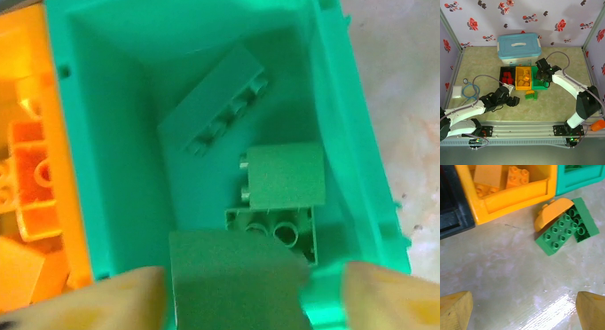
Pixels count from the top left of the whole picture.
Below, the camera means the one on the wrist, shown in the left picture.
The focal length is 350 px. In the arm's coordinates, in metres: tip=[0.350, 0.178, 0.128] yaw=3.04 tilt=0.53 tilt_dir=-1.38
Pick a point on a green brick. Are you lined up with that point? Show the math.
Green brick: pixel (232, 287)
Going straight down, the gripper lands at: (254, 280)
Error right in the picture ≈ -0.004 m
Error up in the picture ≈ 0.001 m
Picture right, in the arm's axes = (cos(yaw), sin(yaw)) = (cos(3.04), sin(3.04)) = (-0.995, 0.101)
Picture up, in the arm's axes = (-sin(yaw), cos(yaw)) = (-0.101, -0.995)
Move = error right * picture right + error up * picture up = -0.004 * (-0.995, 0.101) + 0.001 * (-0.101, -0.995) = (0.004, -0.001) m
Goal = tip + move = (0.350, 0.178) + (0.004, -0.001) = (0.354, 0.177) m
Length of the move = sqrt(0.004^2 + (-0.001)^2) = 0.004 m
Lined up (within 0.02 m)? 0.004 < 0.02, so yes
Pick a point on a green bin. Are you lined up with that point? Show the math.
Green bin: pixel (343, 109)
Going straight down, the gripper lands at: (254, 280)
Error right in the picture ≈ 0.028 m
Error up in the picture ≈ 0.051 m
Picture right, in the arm's axes = (cos(yaw), sin(yaw)) = (cos(3.04), sin(3.04)) = (-0.995, 0.101)
Picture up, in the arm's axes = (-sin(yaw), cos(yaw)) = (-0.101, -0.995)
Move = error right * picture right + error up * picture up = 0.028 * (-0.995, 0.101) + 0.051 * (-0.101, -0.995) = (-0.033, -0.048) m
Goal = tip + move = (0.350, 0.178) + (-0.033, -0.048) = (0.317, 0.130) m
Length of the move = sqrt((-0.033)^2 + (-0.048)^2) = 0.058 m
Lined up (within 0.02 m)? 0.058 >= 0.02, so no
